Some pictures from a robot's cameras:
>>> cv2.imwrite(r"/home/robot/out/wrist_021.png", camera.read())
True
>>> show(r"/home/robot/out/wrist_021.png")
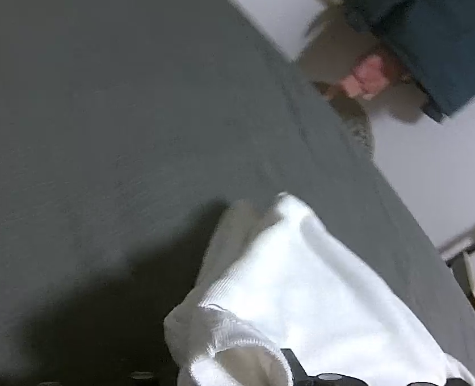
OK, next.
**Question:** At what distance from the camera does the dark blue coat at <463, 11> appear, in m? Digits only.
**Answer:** 1.12

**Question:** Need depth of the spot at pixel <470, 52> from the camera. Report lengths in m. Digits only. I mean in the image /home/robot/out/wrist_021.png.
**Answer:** 1.18

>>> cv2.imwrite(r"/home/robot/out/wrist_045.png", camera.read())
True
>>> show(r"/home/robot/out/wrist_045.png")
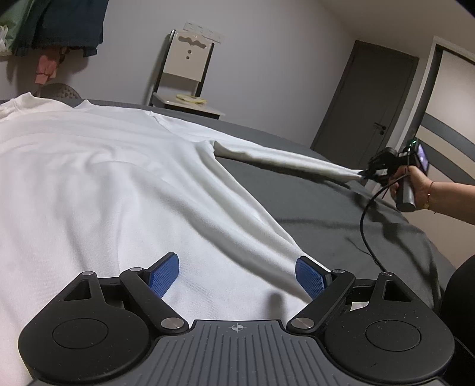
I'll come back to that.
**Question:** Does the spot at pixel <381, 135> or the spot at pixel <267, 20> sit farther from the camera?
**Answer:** spot at pixel <381, 135>

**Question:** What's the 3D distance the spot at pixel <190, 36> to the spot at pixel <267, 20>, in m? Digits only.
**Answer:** 0.77

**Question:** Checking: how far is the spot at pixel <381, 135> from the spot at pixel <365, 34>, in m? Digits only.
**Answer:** 1.38

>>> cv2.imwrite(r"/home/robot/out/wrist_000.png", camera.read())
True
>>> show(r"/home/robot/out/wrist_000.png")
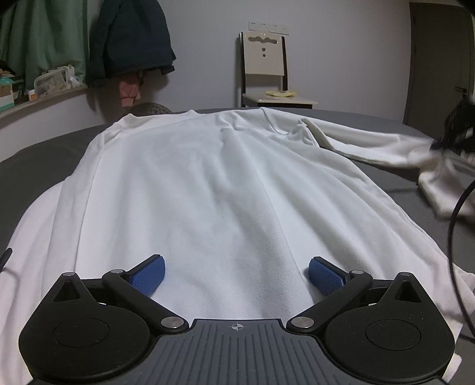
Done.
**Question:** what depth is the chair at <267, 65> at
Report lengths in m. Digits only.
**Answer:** 1.41

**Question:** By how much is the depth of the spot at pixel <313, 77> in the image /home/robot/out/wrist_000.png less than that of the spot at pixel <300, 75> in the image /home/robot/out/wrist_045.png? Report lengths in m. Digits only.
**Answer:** 0.38

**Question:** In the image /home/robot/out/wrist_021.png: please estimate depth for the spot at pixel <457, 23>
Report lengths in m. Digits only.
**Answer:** 1.14

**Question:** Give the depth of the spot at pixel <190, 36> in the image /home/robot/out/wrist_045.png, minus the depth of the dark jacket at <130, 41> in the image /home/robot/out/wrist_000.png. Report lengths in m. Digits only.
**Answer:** 0.35

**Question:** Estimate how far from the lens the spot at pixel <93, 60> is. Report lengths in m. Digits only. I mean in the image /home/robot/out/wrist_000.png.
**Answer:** 0.83

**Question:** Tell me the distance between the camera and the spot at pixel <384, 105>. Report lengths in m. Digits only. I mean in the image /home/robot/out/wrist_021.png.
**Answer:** 1.65

